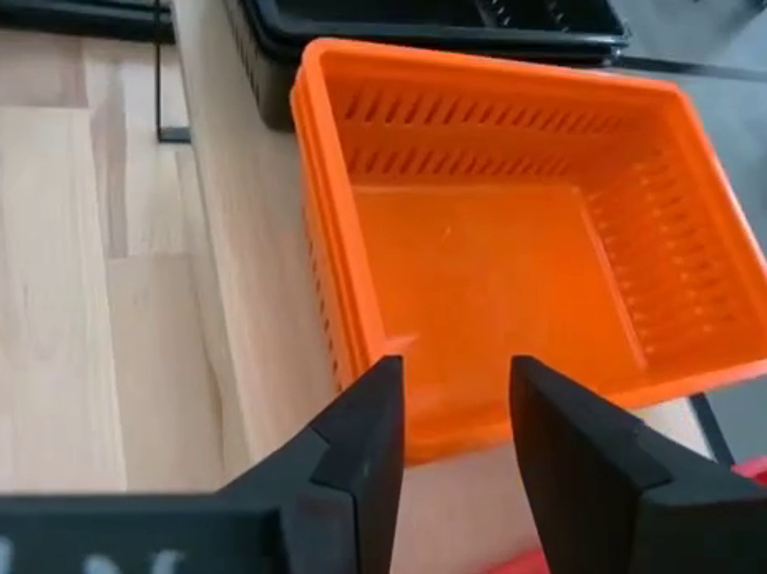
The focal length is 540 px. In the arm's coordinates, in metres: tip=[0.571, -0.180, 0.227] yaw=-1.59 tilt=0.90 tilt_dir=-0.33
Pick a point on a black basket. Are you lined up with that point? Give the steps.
Black basket: pixel (580, 38)
Spot straight below the gripper: (280, 505)
Gap right in the image: about 0.074 m
Gap up in the image: about 0.169 m
Image right, in the arm's axes = (cos(yaw), sin(yaw)) = (cos(-1.59), sin(-1.59)) = (-0.019, -1.000)
Image up, in the arm's axes = (-sin(yaw), cos(yaw)) = (1.000, -0.019)
Move = gap right * image right + gap up * image up = 0.074 * (-0.019, -1.000) + 0.169 * (1.000, -0.019) = (0.168, -0.077) m
New position = tip + move = (0.571, -0.180) + (0.168, -0.077) = (0.739, -0.257) m
Length of the move = sqrt(0.168^2 + (-0.077)^2) = 0.185 m
Lined up (within 0.02 m)? 0.185 >= 0.02, so no
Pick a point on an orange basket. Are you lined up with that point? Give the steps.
Orange basket: pixel (523, 218)
Spot straight below the gripper: (280, 505)
Gap right in the image: about 0.072 m
Gap up in the image: about 0.110 m
Image right, in the arm's axes = (cos(yaw), sin(yaw)) = (cos(-1.59), sin(-1.59)) = (-0.019, -1.000)
Image up, in the arm's axes = (-sin(yaw), cos(yaw)) = (1.000, -0.019)
Move = gap right * image right + gap up * image up = 0.072 * (-0.019, -1.000) + 0.110 * (1.000, -0.019) = (0.109, -0.074) m
New position = tip + move = (0.571, -0.180) + (0.109, -0.074) = (0.680, -0.254) m
Length of the move = sqrt(0.109^2 + (-0.074)^2) = 0.132 m
Lined up (within 0.02 m)? 0.132 >= 0.02, so no
